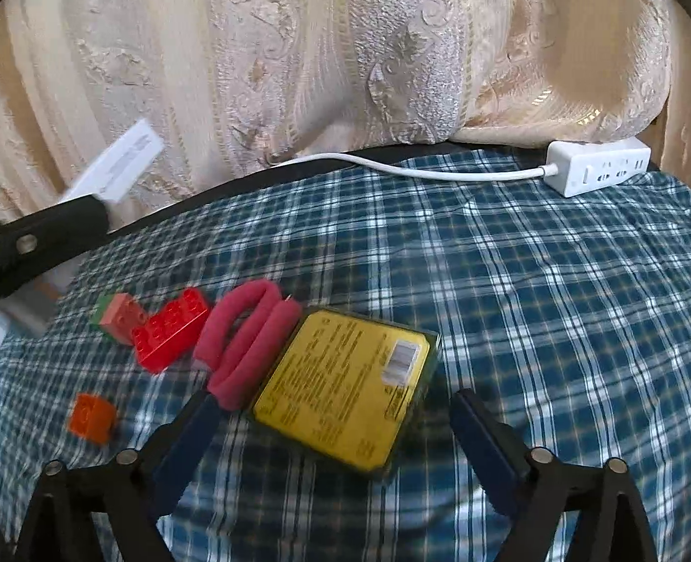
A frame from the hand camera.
Operator: distance from camera to the surface at (392, 59)? In m, please. Answer in a sentence.
Robot: The distance from the camera to the surface at (392, 59) comes out to 0.197 m.
Operator: Can you estimate how far the surface at (350, 94) is from the surface at (286, 106)? In m, please. Answer in a sentence.
Robot: Taking depth into account, the surface at (286, 106) and the surface at (350, 94) are 0.069 m apart.
Operator: Kindly provide the distance between the surface at (466, 318) and the surface at (392, 59). In m, please. Answer in a sentence.
Robot: Taking depth into account, the surface at (466, 318) and the surface at (392, 59) are 0.206 m apart.
